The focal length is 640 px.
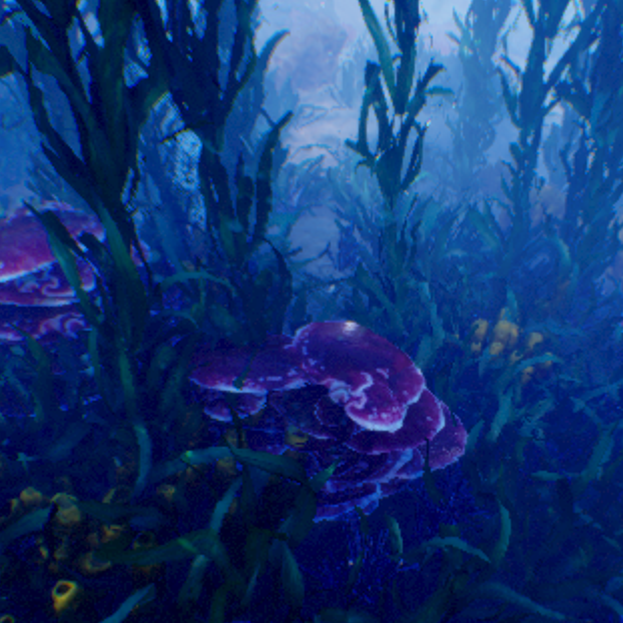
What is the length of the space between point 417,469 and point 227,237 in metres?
1.93

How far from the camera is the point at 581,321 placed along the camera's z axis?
6500mm

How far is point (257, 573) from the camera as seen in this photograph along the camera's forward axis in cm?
331

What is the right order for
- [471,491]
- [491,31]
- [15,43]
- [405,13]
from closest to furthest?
[471,491] < [405,13] < [15,43] < [491,31]

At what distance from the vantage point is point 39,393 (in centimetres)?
396

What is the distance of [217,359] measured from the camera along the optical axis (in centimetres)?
419

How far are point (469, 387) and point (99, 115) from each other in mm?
3814

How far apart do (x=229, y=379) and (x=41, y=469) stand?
1.13m

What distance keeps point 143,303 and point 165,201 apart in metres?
3.34

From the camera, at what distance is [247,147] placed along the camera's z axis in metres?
7.20

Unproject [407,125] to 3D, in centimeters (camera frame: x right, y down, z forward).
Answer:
(78, -137, 509)

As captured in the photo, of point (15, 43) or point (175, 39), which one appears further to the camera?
point (15, 43)

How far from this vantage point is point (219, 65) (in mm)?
3897

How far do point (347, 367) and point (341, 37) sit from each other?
11558mm

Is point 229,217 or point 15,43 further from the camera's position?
point 15,43

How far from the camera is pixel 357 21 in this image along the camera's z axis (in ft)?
81.2

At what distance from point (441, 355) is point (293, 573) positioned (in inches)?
127

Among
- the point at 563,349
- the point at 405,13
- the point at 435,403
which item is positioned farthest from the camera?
the point at 563,349

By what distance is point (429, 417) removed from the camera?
4246 mm

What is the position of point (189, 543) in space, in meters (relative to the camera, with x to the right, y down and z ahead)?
(-0.56, 1.12, 3.06)

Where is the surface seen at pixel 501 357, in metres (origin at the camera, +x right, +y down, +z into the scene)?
(1.78, 0.44, 5.73)

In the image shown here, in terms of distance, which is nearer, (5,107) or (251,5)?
(251,5)

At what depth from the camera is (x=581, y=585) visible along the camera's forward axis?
10.9ft
